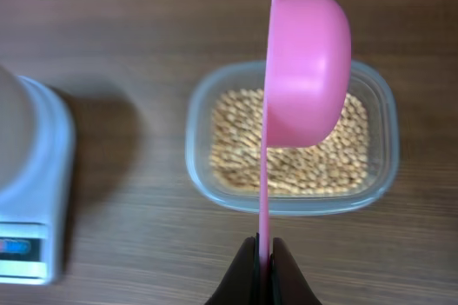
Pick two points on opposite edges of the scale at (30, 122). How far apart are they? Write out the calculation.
True size ≈ 21.2 cm
Edges: (32, 80), (32, 283)
Size in the image = 283 - 80 = 203 px
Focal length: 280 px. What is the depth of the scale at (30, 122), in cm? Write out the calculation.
Depth = focal length * true size / size in the image = 280 * 21.2 / 203 = 29.2 cm
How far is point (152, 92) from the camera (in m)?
0.319
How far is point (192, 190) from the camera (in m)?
0.291
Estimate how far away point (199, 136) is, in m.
0.230
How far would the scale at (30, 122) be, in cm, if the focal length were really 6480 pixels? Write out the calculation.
Depth = focal length * true size / size in the image = 6480 * 21.2 / 203 = 676.7 cm
